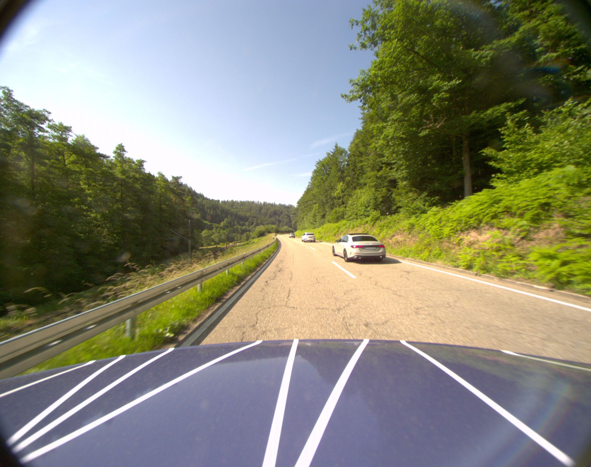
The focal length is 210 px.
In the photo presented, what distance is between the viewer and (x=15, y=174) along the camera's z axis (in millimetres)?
20267

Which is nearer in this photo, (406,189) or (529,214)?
(529,214)

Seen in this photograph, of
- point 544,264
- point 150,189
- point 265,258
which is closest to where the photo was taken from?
point 544,264

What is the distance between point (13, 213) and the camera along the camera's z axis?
773 inches

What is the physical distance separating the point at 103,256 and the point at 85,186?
13.6 m

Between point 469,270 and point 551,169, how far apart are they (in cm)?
550

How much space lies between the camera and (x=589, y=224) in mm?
5143

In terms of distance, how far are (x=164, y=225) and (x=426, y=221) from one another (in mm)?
57933

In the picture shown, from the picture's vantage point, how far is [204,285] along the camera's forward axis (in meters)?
4.94

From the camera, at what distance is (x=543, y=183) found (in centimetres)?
778

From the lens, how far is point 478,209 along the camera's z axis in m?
8.86

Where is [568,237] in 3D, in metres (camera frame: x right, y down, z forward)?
(7.09, 0.05, 5.41)

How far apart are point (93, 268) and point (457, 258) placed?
150 feet

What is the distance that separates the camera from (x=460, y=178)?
14413 mm

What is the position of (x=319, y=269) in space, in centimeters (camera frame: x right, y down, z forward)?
(104, 154, 957)

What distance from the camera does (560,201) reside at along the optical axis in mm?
6180

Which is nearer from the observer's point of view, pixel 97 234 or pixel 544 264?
pixel 544 264

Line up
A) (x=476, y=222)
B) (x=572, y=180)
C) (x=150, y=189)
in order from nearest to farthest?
(x=572, y=180)
(x=476, y=222)
(x=150, y=189)

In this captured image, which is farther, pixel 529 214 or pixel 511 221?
pixel 511 221

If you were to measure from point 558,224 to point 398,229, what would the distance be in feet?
29.8

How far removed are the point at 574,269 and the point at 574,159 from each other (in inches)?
183

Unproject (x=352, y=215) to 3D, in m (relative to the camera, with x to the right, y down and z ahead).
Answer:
(8.40, -2.98, 31.11)

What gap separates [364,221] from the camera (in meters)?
26.8
